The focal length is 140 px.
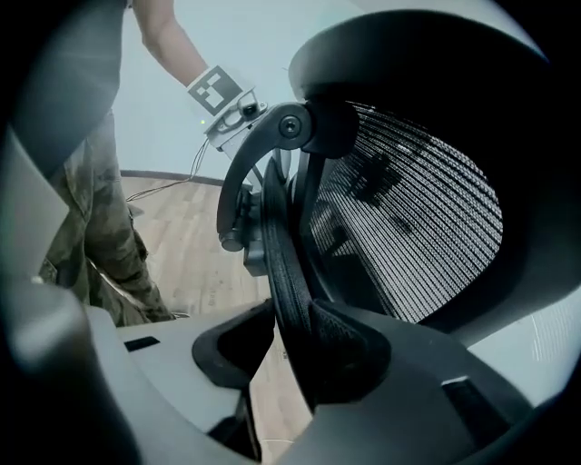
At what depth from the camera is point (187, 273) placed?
0.80 meters

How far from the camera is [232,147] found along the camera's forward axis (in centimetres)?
18.0

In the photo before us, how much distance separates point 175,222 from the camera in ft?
3.30

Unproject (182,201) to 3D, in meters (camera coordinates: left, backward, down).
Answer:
(1.129, -1.189, -0.324)

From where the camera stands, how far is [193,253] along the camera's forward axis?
91.2cm

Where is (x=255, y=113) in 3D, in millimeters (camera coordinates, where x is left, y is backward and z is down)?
(49, -148, -162)

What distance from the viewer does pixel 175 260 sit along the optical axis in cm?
81.7

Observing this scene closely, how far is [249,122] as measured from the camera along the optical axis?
0.520 ft

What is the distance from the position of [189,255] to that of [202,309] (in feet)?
1.37

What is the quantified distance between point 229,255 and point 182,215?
624 millimetres

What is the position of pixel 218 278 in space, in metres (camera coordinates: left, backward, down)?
(0.519, -0.878, 0.326)

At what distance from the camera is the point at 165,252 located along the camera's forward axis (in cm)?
81.5

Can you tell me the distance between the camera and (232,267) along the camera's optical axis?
3.203ft

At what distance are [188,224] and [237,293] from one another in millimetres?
756

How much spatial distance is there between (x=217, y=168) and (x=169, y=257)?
43.08 inches

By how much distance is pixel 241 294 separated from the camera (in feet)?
2.85
